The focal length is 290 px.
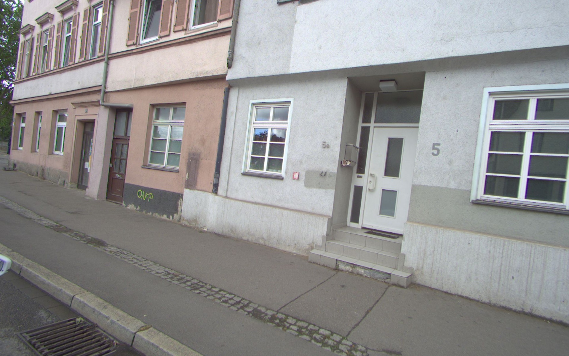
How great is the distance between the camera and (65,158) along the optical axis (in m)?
11.5

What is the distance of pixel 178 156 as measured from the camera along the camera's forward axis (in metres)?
8.21

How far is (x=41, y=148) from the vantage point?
13001mm

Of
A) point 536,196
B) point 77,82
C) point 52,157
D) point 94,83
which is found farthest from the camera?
point 52,157

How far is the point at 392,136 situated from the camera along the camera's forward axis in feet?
19.8

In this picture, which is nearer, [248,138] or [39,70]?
[248,138]

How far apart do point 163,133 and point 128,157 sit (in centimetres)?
152

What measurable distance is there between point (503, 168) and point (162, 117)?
326 inches

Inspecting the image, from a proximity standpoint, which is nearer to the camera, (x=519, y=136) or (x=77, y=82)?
(x=519, y=136)

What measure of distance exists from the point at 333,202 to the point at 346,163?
2.59 feet

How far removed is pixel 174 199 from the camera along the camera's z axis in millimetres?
7896

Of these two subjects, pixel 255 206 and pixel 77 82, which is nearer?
pixel 255 206

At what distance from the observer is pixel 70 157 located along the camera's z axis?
11.1m

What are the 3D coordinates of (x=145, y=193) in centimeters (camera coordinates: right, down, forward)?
(-411, 21, 855)

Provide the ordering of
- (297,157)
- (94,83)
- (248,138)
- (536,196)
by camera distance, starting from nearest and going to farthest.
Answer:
(536,196) → (297,157) → (248,138) → (94,83)

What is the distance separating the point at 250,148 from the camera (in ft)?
22.7

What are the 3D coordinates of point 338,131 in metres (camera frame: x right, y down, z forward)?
(1.02, -1.01, 5.65)

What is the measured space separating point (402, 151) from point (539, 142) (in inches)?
122

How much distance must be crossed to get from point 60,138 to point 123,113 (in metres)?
5.43

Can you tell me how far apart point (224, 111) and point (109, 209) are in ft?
15.1

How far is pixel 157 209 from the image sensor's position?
27.0ft

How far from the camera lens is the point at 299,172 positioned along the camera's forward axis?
609 cm

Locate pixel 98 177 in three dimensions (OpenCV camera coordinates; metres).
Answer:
(-6.30, -0.27, 9.84)
